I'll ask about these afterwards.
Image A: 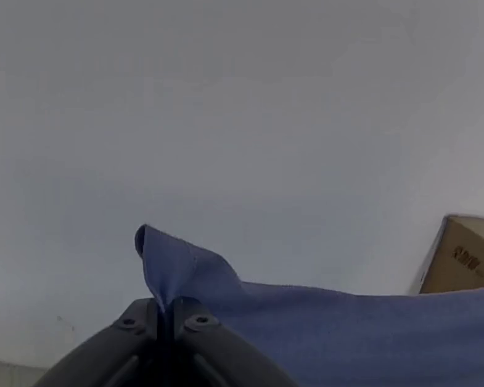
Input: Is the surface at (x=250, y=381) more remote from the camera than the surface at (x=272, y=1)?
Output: Nope.
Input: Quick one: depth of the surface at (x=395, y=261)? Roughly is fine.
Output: 86 cm.
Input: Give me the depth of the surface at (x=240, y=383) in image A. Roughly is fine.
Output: 7 cm.
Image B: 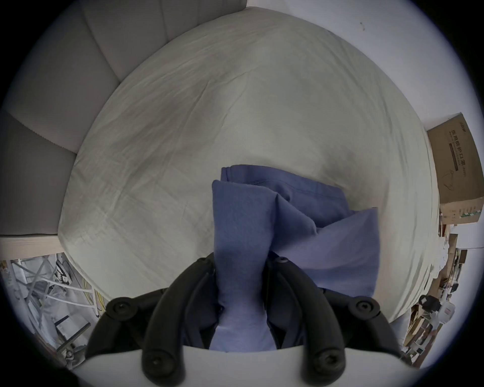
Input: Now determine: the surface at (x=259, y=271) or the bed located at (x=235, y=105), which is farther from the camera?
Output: The bed located at (x=235, y=105).
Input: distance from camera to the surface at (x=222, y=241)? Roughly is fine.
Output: 9 cm.
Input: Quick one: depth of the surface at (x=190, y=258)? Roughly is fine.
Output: 13 cm.
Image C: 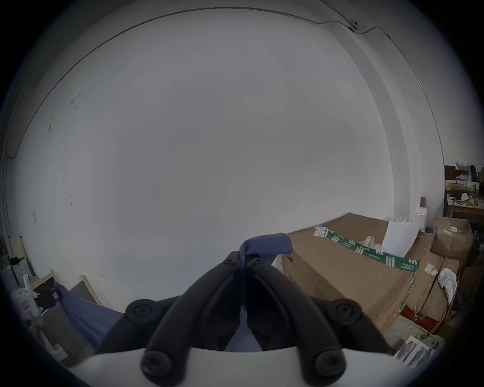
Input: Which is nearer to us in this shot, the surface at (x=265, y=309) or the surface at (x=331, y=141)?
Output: The surface at (x=265, y=309).
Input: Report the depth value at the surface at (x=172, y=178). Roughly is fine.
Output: 63 cm.
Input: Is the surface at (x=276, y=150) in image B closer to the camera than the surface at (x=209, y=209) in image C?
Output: Yep.
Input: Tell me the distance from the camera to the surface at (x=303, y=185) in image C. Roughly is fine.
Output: 73 cm.
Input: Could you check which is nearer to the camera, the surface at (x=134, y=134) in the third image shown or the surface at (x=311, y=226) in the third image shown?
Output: The surface at (x=134, y=134) in the third image shown.
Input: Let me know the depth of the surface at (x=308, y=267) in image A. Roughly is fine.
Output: 78 cm.
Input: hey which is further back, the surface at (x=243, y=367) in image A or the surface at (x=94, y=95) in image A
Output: The surface at (x=94, y=95) in image A.
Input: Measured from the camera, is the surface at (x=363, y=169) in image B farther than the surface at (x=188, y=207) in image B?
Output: Yep.
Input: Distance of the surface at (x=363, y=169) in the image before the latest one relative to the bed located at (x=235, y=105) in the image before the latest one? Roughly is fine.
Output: 21 cm.
